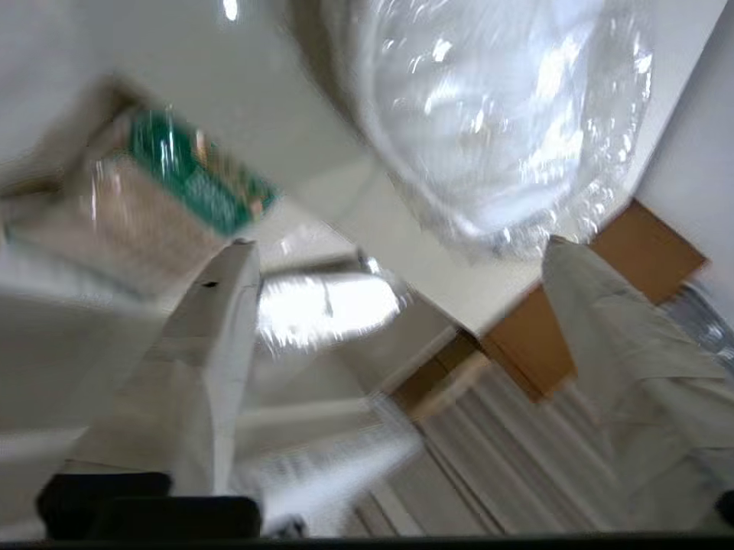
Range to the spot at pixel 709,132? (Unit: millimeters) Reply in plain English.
The distance from the camera to the spot at pixel 709,132 is 564 millimeters.
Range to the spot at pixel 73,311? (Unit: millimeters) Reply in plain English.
The distance from the camera to the spot at pixel 73,311 is 489 millimeters.
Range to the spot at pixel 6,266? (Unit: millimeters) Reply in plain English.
The distance from the camera to the spot at pixel 6,266 is 433 millimeters.
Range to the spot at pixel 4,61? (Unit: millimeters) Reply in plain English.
The distance from the camera to the spot at pixel 4,61 is 321 millimeters.
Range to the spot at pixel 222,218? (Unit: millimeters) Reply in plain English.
The distance from the camera to the spot at pixel 222,218 is 485 millimeters.
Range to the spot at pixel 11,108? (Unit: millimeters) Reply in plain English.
The distance from the camera to the spot at pixel 11,108 is 346 millimeters.
